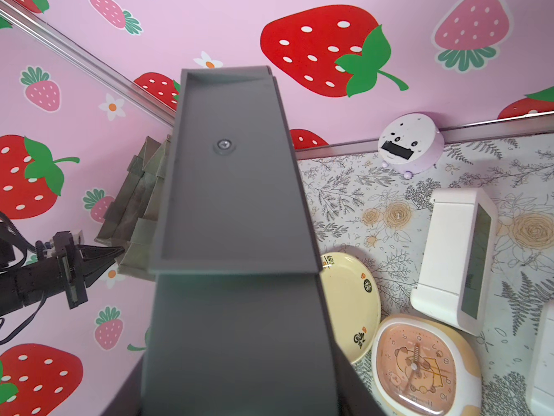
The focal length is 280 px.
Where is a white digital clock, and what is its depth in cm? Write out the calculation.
Location: (449, 291)
Edge pixels: (444, 323), (464, 188)
Span in pixels = √((464 - 444)² + (323 - 188)²) = 136 px
True span ≈ 13.5 cm
Distance from the camera = focal length × true span / span in pixels = 280 × 13.5 / 136 = 27.8 cm
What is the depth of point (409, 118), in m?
0.440
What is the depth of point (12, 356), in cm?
58.8
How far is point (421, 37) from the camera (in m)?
0.334
